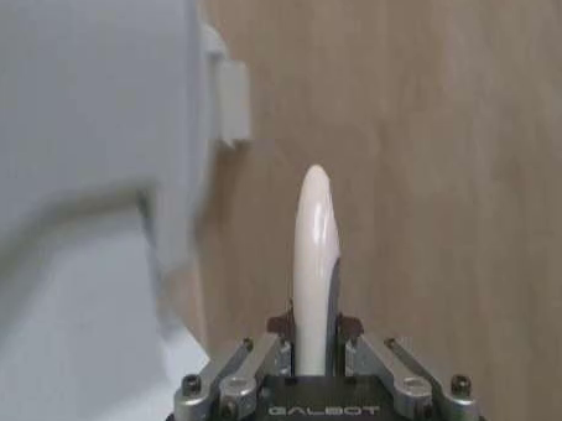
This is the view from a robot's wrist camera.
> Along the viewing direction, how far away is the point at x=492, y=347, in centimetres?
39.7 cm.
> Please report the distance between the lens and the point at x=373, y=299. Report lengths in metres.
0.479 m.
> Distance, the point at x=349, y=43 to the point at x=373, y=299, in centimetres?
23.1 cm.
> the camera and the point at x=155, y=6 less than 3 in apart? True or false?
False.
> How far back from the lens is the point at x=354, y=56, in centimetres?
47.5 cm.
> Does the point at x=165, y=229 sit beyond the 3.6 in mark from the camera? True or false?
True.
